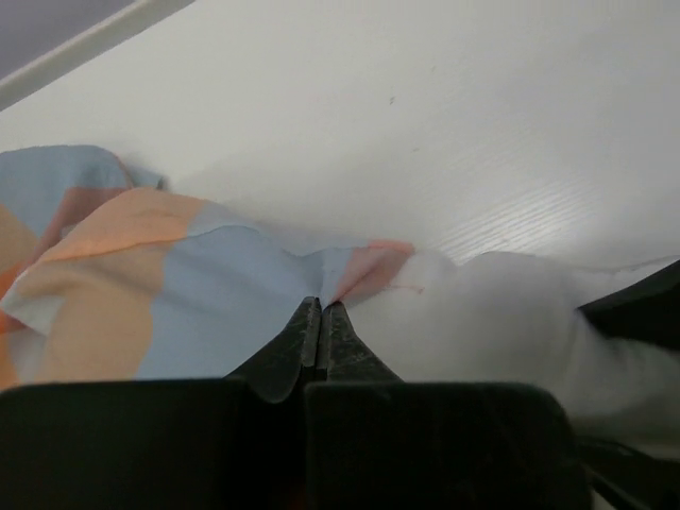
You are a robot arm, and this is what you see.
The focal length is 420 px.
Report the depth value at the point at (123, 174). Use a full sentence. The distance from the camera to the point at (123, 174) is 0.353 m.
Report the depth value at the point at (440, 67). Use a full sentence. The distance from the camera to the point at (440, 67) is 0.355 m.
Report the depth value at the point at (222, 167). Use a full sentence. The distance from the camera to the point at (222, 167) is 0.372 m.
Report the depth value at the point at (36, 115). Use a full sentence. The distance from the camera to the point at (36, 115) is 0.407 m.
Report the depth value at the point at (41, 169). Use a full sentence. The distance from the camera to the point at (41, 169) is 0.341 m.
